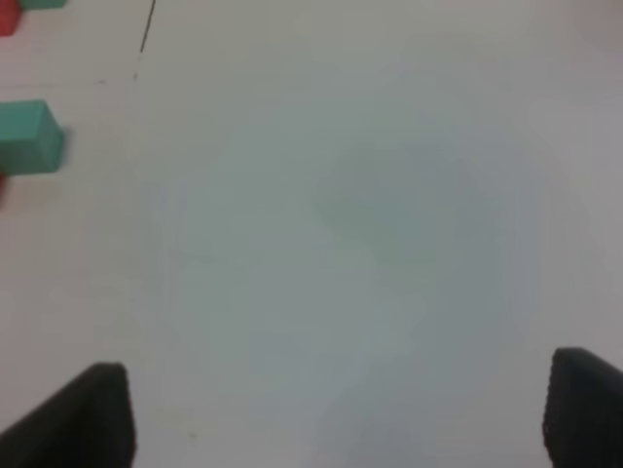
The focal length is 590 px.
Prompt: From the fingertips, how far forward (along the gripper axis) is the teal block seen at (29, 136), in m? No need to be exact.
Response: 0.34 m

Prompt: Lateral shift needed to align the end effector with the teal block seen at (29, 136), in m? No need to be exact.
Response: left 0.20 m

